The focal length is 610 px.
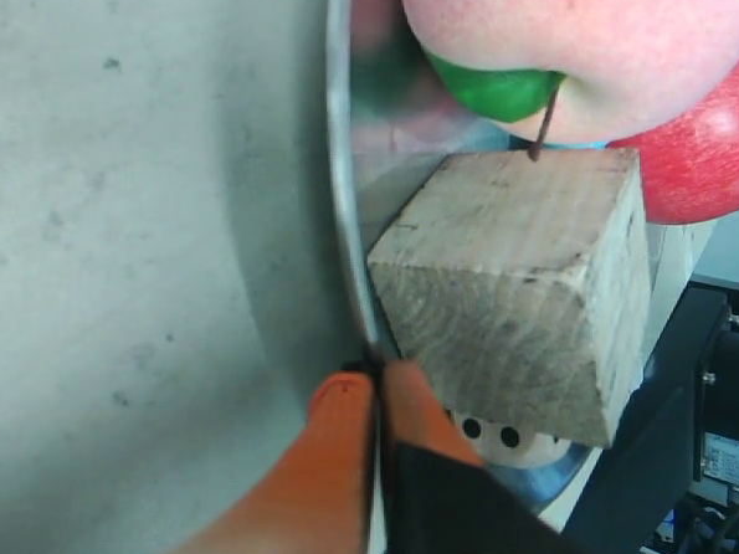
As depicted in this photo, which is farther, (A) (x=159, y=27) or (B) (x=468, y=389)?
(B) (x=468, y=389)

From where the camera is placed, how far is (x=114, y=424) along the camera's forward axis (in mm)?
91

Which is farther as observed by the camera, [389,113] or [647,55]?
[389,113]

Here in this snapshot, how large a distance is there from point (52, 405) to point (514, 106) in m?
0.097

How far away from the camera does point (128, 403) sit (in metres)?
0.092

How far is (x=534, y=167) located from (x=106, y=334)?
91 millimetres

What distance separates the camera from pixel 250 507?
0.071 metres

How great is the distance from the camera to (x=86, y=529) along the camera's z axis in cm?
9.0

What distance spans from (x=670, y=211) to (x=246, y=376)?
0.144 metres

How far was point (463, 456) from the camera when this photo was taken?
0.084m

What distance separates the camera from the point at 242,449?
0.111 m

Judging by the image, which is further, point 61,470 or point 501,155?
point 501,155

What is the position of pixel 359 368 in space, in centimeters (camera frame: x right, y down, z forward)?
(-0.2, 1.7, 11.3)

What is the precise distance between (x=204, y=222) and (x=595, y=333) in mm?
68

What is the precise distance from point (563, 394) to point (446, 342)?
23 millimetres

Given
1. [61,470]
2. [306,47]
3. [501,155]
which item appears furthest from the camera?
[501,155]

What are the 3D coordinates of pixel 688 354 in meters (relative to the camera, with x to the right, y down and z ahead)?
(0.186, 0.045, 0.361)

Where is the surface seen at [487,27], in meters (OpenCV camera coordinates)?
(0.021, -0.044, 0.107)

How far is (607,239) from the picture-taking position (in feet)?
0.362

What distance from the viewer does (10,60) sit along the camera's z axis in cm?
7.2

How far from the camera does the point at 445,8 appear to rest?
0.108 meters

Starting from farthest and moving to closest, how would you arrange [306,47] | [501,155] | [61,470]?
[501,155] → [306,47] → [61,470]

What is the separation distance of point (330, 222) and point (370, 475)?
5.0 centimetres
